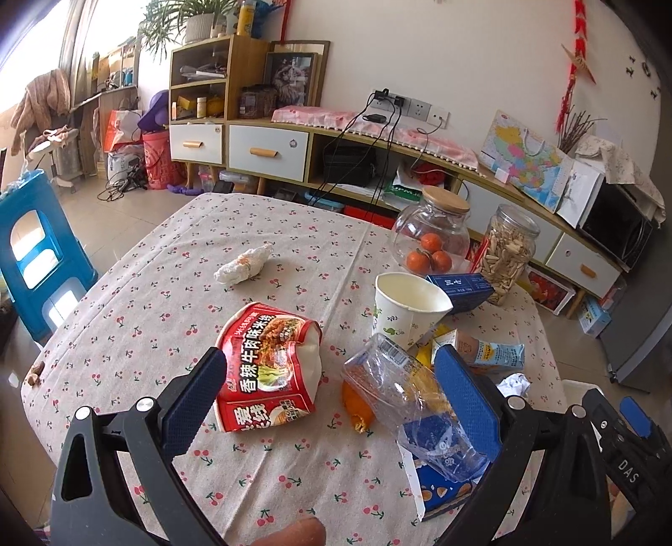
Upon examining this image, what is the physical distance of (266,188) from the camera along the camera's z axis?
1.062 metres

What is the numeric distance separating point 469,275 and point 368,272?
0.504 ft

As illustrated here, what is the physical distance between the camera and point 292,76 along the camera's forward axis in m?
0.917

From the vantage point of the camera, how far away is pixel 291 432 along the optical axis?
203mm

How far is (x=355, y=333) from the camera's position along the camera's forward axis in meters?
0.305

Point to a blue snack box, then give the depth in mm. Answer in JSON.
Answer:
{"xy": [441, 487], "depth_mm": 159}

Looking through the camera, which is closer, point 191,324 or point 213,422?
point 213,422

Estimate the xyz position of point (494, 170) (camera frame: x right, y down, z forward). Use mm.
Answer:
(671, -442, 841)

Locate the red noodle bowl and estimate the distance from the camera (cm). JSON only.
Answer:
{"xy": [268, 370], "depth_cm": 20.3}

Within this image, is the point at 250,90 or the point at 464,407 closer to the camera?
the point at 464,407

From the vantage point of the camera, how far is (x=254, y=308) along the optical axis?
0.271 meters

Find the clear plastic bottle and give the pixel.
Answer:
(412,408)

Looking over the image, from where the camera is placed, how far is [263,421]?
0.191 meters

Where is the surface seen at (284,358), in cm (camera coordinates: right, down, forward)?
(-3.9, 6.7, 20.6)

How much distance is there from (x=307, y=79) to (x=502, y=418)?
127.8 cm

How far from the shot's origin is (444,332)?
32.0 centimetres

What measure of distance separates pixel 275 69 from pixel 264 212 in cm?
96.4

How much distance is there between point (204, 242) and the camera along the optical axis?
0.387 meters

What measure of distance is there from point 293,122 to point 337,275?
30.66 inches

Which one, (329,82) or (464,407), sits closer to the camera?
(464,407)
